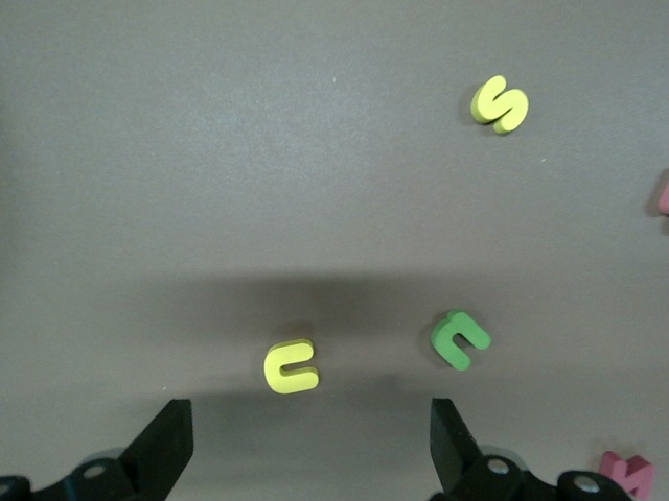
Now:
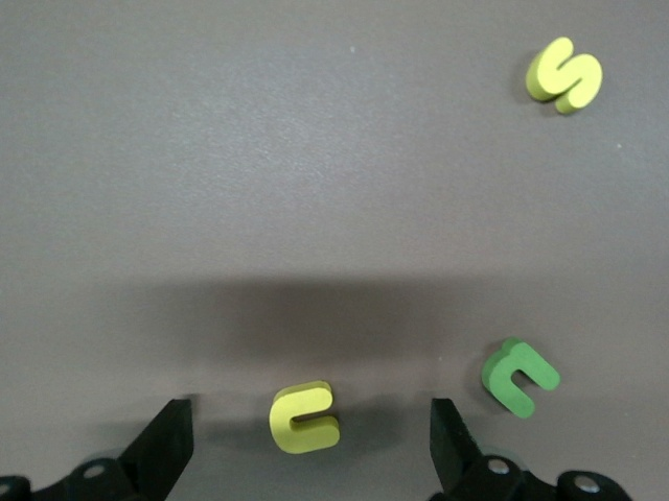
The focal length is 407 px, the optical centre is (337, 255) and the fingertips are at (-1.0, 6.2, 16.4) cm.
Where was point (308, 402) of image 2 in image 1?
[294, 355]
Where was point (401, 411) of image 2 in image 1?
[368, 363]
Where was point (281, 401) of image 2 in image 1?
[273, 353]
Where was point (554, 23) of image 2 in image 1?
[493, 62]
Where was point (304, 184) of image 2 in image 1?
[294, 184]
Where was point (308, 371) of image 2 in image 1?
[295, 331]
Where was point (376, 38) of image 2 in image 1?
[353, 70]
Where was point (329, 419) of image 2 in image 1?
[310, 368]
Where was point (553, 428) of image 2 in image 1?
[485, 380]
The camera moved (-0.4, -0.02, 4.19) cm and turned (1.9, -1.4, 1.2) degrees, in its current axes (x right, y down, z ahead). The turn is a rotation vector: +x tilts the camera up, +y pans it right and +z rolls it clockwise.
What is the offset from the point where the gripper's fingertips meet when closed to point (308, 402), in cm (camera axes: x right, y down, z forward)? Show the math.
Match in image 1: (294, 355)
Lens distortion: small
Corrected for the turn = (294, 355) rotated by (-1.9, 1.4, -1.2) degrees = (306, 370)
Disparity in y = 370 - 402 = -32 px
Pixels from centre = 370 - 255 = 115 px
Depth = (focal length · move down - pixels from centre · move ahead) / disparity = (407 · (-0.02) - 115 · 4.19) / (-32) = (-8.14 - 481.85) / (-32) = -489.99 / (-32) = 15.3 cm
Right of the camera = (x - centre x) · depth / focal length = (308 - 337) · 15.3 / 407 = -1.1 cm
Down from the camera = (y - centre y) · depth / focal length = (402 - 255) · 15.3 / 407 = 5.5 cm
Offset = (right, down, depth) - fingertips = (-1.1, 5.5, 15.3) - (-1.0, 6.2, 16.4) = (-0.1, -0.7, -1.1) cm
Between the fingers? yes
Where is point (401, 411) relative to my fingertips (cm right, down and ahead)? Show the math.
Match in image 1: (368, 363)
Lens distortion: small
Corrected for the turn = (368, 363) rotated by (-1.9, 1.4, -1.2) degrees = (381, 377)
Disparity in y = 377 - 411 = -34 px
Pixels from centre = 377 - 255 = 122 px
Depth = (focal length · move down - pixels from centre · move ahead) / disparity = (407 · (-0.02) - 122 · 4.19) / (-34) = (-8.14 - 511.18) / (-34) = -519.32 / (-34) = 15.3 cm
Right of the camera = (x - centre x) · depth / focal length = (401 - 337) · 15.3 / 407 = 2.4 cm
Down from the camera = (y - centre y) · depth / focal length = (411 - 255) · 15.3 / 407 = 5.9 cm
Offset = (right, down, depth) - fingertips = (2.4, 5.9, 15.3) - (-1.0, 6.2, 16.4) = (3.4, -0.3, -1.1) cm
Between the fingers? maybe
